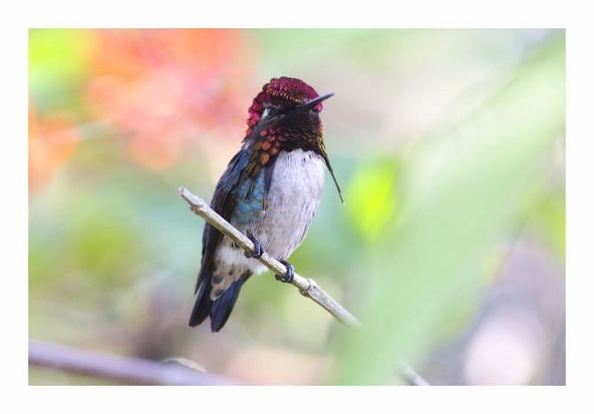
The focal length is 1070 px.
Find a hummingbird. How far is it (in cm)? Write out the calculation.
Position in the image: (264, 195)
Edge pixels: (211, 328), (308, 85)
Apparent size = sqrt((308 - 211)^2 + (328 - 85)^2) = 262 px
Actual size ≈ 5.0 cm
Distance from the camera = focal length * actual size / apparent size = 1070 * 5.0 / 262 = 20.4 cm
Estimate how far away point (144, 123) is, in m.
0.205
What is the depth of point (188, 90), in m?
0.201
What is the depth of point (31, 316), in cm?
21.3
